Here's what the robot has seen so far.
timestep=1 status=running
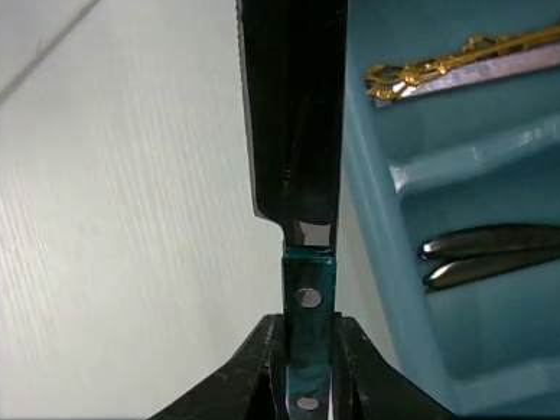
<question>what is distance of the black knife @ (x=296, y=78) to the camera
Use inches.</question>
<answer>3.8 inches</answer>
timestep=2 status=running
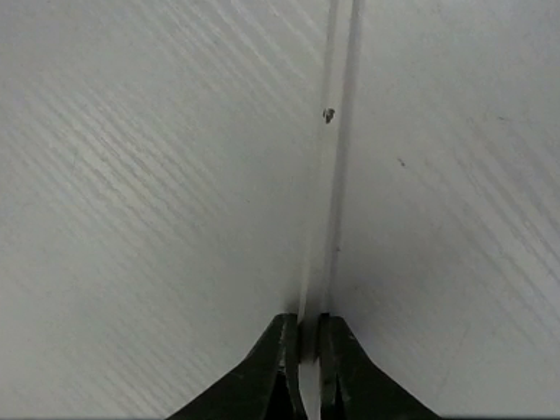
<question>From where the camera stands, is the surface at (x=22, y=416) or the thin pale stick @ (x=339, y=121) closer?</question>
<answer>the thin pale stick @ (x=339, y=121)</answer>
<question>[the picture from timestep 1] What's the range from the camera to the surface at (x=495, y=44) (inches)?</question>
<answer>13.8 inches</answer>
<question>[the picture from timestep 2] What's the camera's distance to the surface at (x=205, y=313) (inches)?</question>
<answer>5.9 inches</answer>
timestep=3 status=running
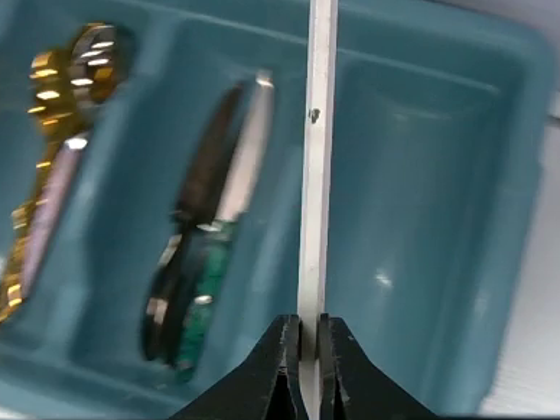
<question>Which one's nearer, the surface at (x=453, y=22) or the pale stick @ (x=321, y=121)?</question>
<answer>the pale stick @ (x=321, y=121)</answer>
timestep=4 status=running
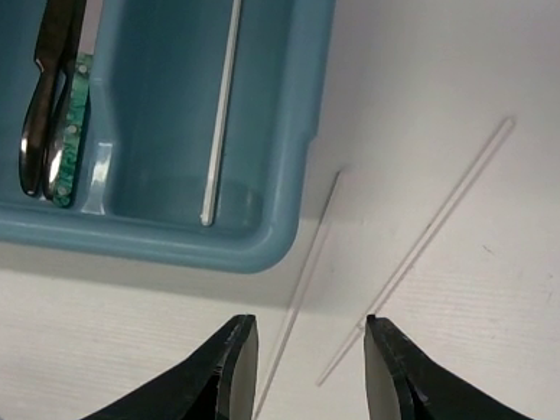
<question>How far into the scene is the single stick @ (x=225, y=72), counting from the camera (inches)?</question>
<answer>16.8 inches</answer>
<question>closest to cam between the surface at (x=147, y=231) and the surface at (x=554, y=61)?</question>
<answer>the surface at (x=147, y=231)</answer>
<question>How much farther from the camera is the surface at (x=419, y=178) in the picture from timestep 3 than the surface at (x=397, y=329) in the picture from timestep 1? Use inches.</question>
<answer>6.1 inches</answer>
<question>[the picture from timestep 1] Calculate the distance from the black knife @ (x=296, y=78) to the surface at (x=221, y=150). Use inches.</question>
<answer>10.8 inches</answer>
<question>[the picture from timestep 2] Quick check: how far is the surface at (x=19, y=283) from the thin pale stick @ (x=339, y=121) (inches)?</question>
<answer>3.7 inches</answer>
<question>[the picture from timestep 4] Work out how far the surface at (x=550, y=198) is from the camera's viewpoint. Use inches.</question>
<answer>15.4 inches</answer>
